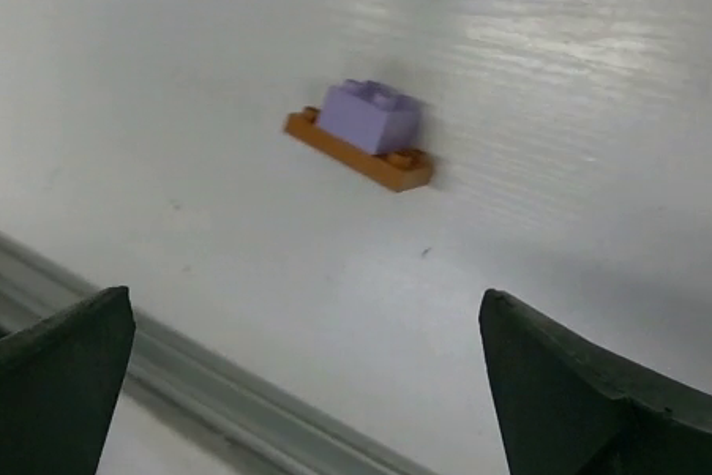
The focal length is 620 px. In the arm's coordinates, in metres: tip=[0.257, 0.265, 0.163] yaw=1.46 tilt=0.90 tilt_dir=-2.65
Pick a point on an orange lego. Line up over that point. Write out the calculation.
Orange lego: pixel (363, 160)
Going straight down, the gripper lands at: (512, 225)
Error right in the picture ≈ -0.053 m
Error up in the picture ≈ 0.028 m
Picture right, in the arm's axes = (cos(yaw), sin(yaw)) = (cos(1.46), sin(1.46)) = (0.111, 0.994)
Picture up, in the arm's axes = (-sin(yaw), cos(yaw)) = (-0.994, 0.111)
Move = error right * picture right + error up * picture up = -0.053 * (0.111, 0.994) + 0.028 * (-0.994, 0.111) = (-0.034, -0.050) m
Goal = tip + move = (0.257, 0.265) + (-0.034, -0.050) = (0.223, 0.215) m
Length of the move = sqrt((-0.034)^2 + (-0.050)^2) = 0.060 m
Lined up already (within 0.02 m)? 0.060 >= 0.02, so no
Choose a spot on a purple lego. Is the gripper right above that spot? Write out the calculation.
Purple lego: pixel (373, 109)
Going straight down, the gripper lands at: (512, 225)
Error right in the picture ≈ -0.050 m
Error up in the picture ≈ 0.049 m
Picture right, in the arm's axes = (cos(yaw), sin(yaw)) = (cos(1.46), sin(1.46)) = (0.111, 0.994)
Picture up, in the arm's axes = (-sin(yaw), cos(yaw)) = (-0.994, 0.111)
Move = error right * picture right + error up * picture up = -0.050 * (0.111, 0.994) + 0.049 * (-0.994, 0.111) = (-0.054, -0.044) m
Goal = tip + move = (0.257, 0.265) + (-0.054, -0.044) = (0.203, 0.221) m
Length of the move = sqrt((-0.054)^2 + (-0.044)^2) = 0.070 m
Lined up (within 0.02 m)? 0.070 >= 0.02, so no
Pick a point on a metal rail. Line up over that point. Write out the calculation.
Metal rail: pixel (283, 420)
Going straight down, the gripper lands at: (512, 225)
Error right in the picture ≈ -0.131 m
Error up in the picture ≈ -0.129 m
Picture right, in the arm's axes = (cos(yaw), sin(yaw)) = (cos(1.46), sin(1.46)) = (0.111, 0.994)
Picture up, in the arm's axes = (-sin(yaw), cos(yaw)) = (-0.994, 0.111)
Move = error right * picture right + error up * picture up = -0.131 * (0.111, 0.994) + (-0.129) * (-0.994, 0.111) = (0.114, -0.145) m
Goal = tip + move = (0.257, 0.265) + (0.114, -0.145) = (0.371, 0.120) m
Length of the move = sqrt(0.114^2 + (-0.145)^2) = 0.184 m
Lined up already (within 0.02 m)? 0.184 >= 0.02, so no
